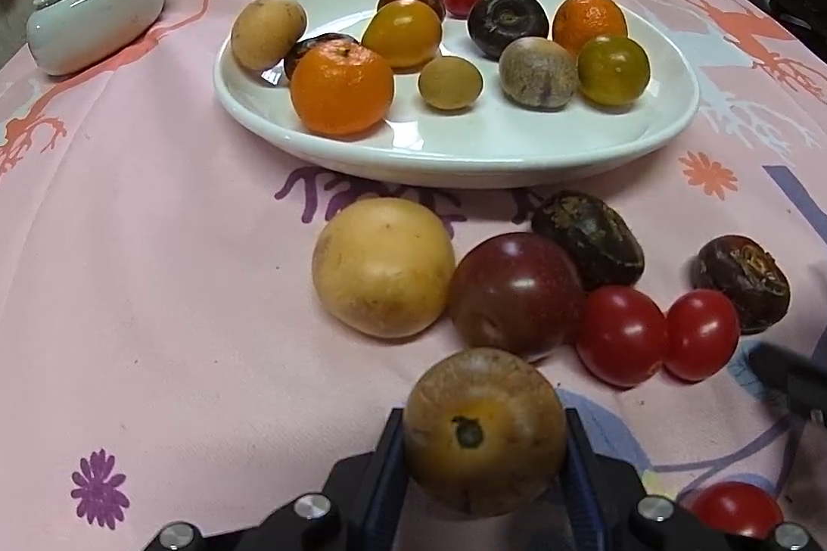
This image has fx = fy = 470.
<question>Does moving the white oval plate at [501, 143] to where the pink patterned cloth at [110, 348] is mean moving it farther from the camera or closer to the camera?</question>
<answer>closer</answer>
<question>What horizontal direction, left or right, takes the pink patterned cloth at [110, 348] to the white oval plate at [501, 143] in this picture?</question>
<answer>right</answer>
<question>Is the brownish round fruit at [483, 420] narrower than 8 cm or not?</question>
<answer>yep</answer>
<question>What horizontal direction, left or right, takes the brownish round fruit at [483, 420] to the pink patterned cloth at [110, 348] in this picture?</question>
<answer>left</answer>
